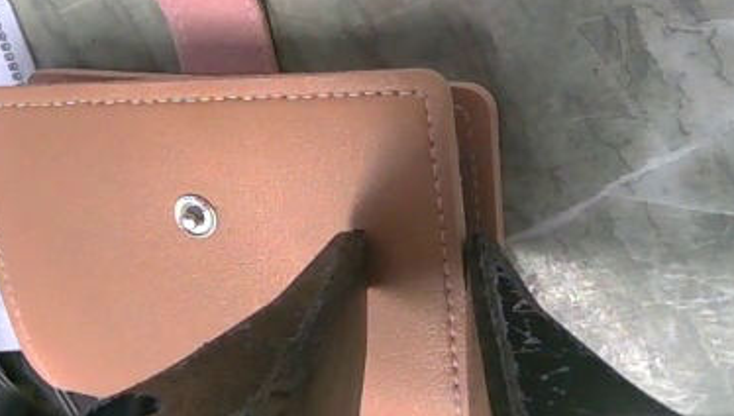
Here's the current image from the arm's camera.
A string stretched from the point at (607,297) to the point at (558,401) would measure 7.9 centimeters.
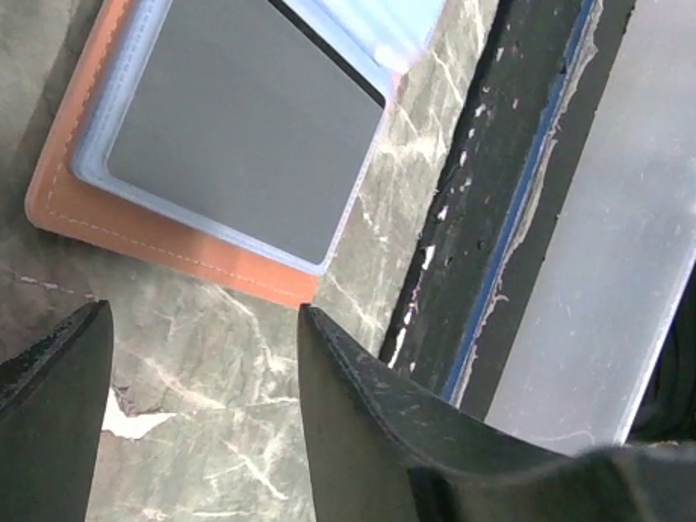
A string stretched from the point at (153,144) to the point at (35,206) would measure 2.8 centimeters.
